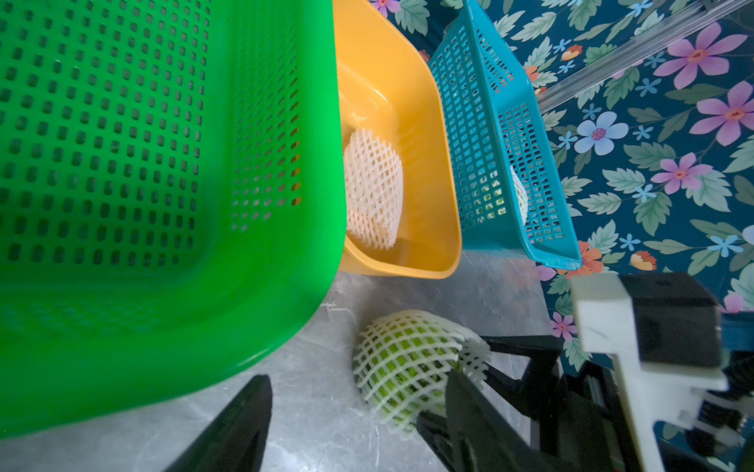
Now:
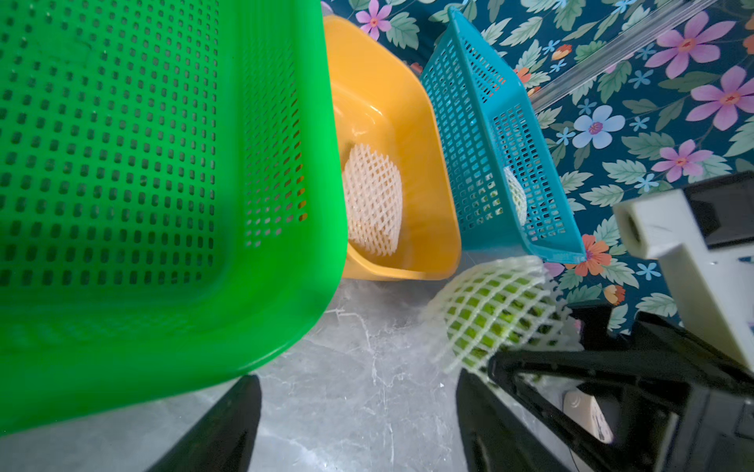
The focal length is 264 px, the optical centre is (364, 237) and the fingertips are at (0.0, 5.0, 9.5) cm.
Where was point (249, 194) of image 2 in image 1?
[238, 171]
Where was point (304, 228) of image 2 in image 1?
[297, 216]
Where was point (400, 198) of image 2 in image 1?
[401, 190]
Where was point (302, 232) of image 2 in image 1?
[296, 221]
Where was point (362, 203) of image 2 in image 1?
[361, 191]
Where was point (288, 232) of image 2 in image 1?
[279, 217]
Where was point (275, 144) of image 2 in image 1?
[269, 118]
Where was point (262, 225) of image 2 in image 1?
[250, 208]
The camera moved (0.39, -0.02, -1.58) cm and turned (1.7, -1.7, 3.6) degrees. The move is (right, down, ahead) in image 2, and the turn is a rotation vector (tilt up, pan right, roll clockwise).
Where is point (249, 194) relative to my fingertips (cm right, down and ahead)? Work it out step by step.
In image 1: (238, 171)
Lens distortion: small
With the camera's turn undone = (238, 171) rotated by (-1.7, 1.7, -3.6) degrees = (245, 188)
Disparity in y = 188 − 194 = -6 px, too small to triangulate
Depth by eye ≈ 18.9 cm
Right of the camera ≈ -8.2 cm
Down from the camera ≈ -2.9 cm
Offset = (right, down, depth) − fingertips = (-8.2, -2.9, 18.9) − (0.0, 5.0, 9.5) = (-8.2, -7.9, 9.4) cm
Between the fingers? no
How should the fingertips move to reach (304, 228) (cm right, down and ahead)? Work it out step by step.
In image 1: (297, 216)
Lens distortion: small
With the camera's turn undone = (297, 216) rotated by (-1.7, 1.7, -3.6) degrees = (304, 228)
Disparity in x = 304 − 304 = 0 px, too small to triangulate
Depth by eye ≈ 14.0 cm
Right of the camera = (x − centre x) × depth / focal length = (304 − 364) × 14.0 / 264 = -3.2 cm
Down from the camera = (y − centre y) × depth / focal length = (228 − 237) × 14.0 / 264 = -0.5 cm
Offset = (right, down, depth) − fingertips = (-3.2, -0.5, 14.0) − (0.0, 5.0, 9.5) = (-3.2, -5.5, 4.5) cm
Between the fingers? no
